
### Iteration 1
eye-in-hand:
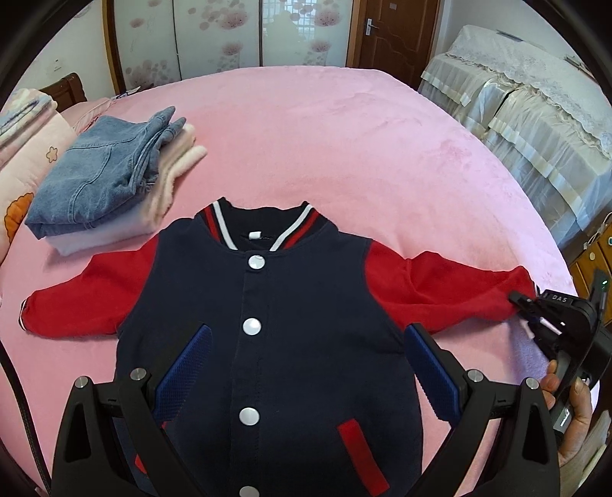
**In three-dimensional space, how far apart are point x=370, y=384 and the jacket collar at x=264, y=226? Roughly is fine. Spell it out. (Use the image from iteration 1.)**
twenty-one centimetres


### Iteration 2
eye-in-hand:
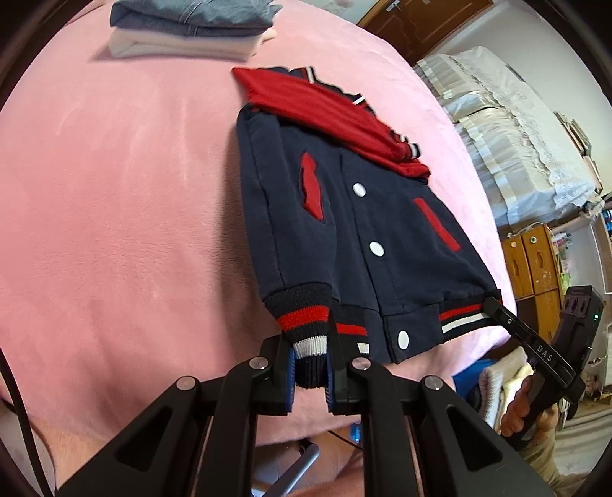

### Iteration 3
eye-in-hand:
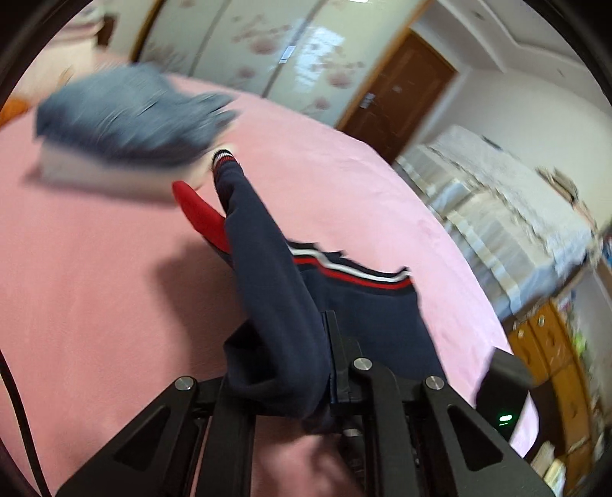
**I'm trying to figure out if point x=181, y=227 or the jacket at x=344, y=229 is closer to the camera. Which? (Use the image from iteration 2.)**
point x=181, y=227

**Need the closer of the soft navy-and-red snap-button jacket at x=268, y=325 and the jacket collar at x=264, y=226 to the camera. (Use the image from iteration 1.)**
the soft navy-and-red snap-button jacket


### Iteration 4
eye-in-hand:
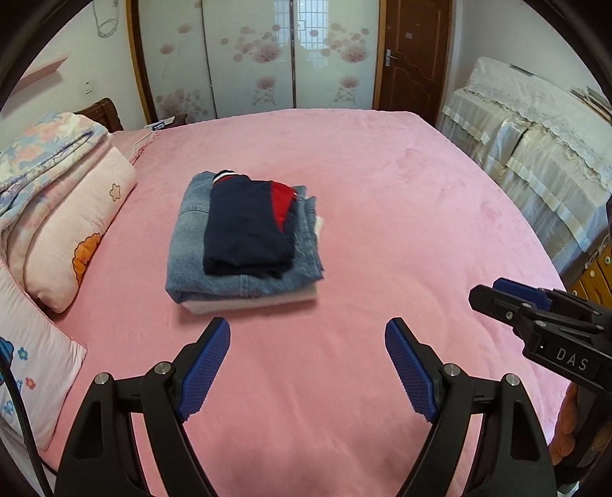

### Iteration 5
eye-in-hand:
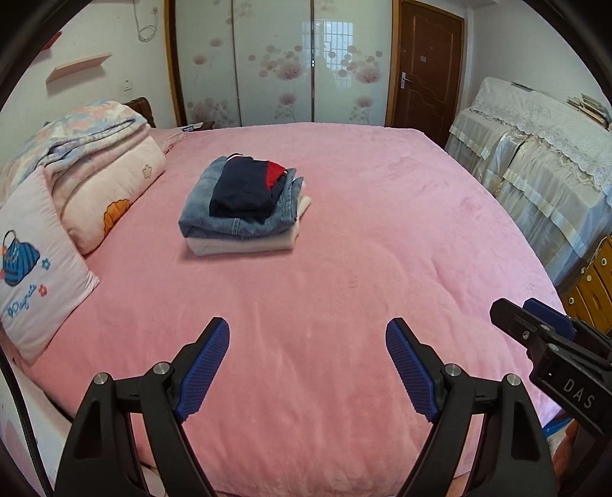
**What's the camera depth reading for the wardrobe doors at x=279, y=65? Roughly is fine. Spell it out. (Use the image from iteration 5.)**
one hundred fifty-seven centimetres

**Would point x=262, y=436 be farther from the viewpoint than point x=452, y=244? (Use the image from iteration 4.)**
no

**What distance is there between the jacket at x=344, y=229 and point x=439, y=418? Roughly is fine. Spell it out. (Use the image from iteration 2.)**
eighteen centimetres

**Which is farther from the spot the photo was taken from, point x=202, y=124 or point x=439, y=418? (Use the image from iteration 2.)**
point x=202, y=124

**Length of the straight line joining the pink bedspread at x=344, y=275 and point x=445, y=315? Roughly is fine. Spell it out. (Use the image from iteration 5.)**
twenty-three centimetres

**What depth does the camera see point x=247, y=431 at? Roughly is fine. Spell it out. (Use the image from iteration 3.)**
five centimetres

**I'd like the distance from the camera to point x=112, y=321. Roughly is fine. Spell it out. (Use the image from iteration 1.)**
nineteen centimetres

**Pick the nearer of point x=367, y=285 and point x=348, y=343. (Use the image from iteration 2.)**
point x=348, y=343

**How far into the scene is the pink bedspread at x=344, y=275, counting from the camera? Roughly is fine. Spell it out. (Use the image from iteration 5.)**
forty-nine centimetres

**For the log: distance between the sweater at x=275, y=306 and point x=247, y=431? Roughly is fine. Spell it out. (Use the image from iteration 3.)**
four centimetres

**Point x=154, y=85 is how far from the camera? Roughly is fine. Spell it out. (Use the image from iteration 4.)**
one hundred thirty-six centimetres

